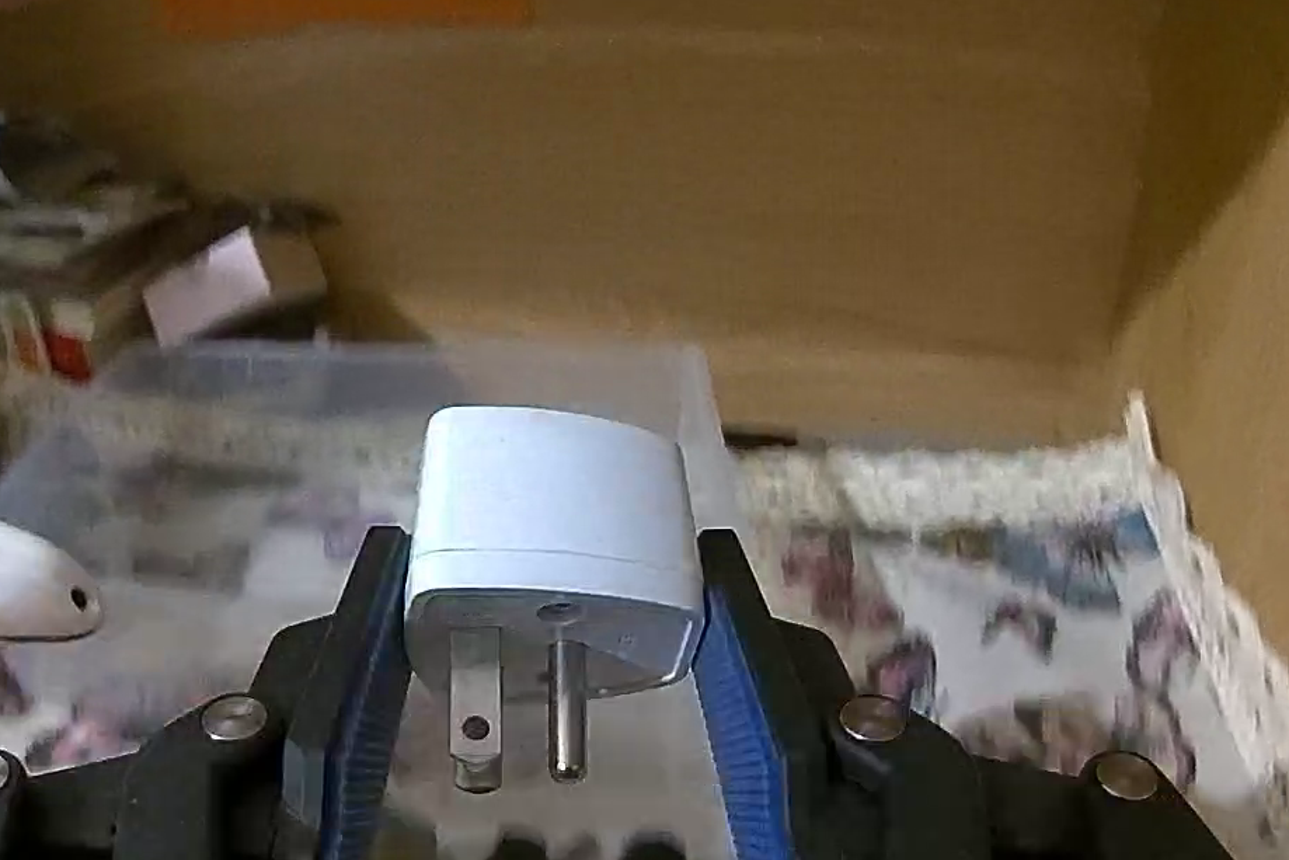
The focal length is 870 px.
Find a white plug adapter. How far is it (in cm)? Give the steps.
Position in the image: (556, 564)
Opposite edges: (407, 599), (702, 599)
Size in the image = 702 - 407 = 295 px
Actual size ≈ 3.5 cm
Depth = focal length * actual size / size in the image = 870 * 3.5 / 295 = 10.3 cm
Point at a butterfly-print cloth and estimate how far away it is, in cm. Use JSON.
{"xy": [1040, 602], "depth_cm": 30.5}
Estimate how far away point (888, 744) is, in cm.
7.1
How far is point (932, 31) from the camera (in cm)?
35.3
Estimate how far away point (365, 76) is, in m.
0.412
